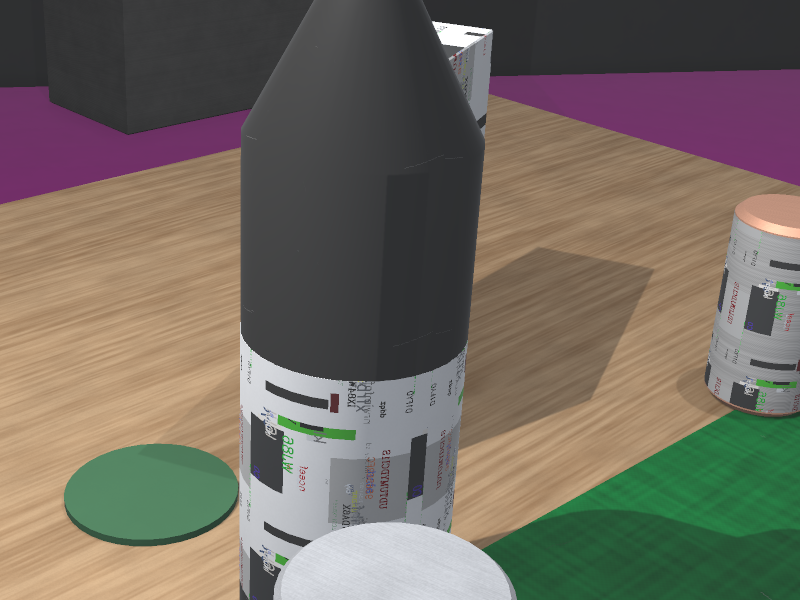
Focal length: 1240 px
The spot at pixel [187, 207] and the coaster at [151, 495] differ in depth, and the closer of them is the coaster at [151, 495].
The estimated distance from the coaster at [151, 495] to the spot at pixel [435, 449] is 8.7 in.
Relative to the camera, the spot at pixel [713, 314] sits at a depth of 34.8 in.
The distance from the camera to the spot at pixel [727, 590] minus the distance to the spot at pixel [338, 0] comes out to 7.1 in.
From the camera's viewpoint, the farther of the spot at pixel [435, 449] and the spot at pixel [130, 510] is the spot at pixel [130, 510].
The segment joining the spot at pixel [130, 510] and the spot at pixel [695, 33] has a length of 147.9 in.
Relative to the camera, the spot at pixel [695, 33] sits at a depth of 160.3 in.
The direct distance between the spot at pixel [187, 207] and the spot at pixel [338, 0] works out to 24.5 in.
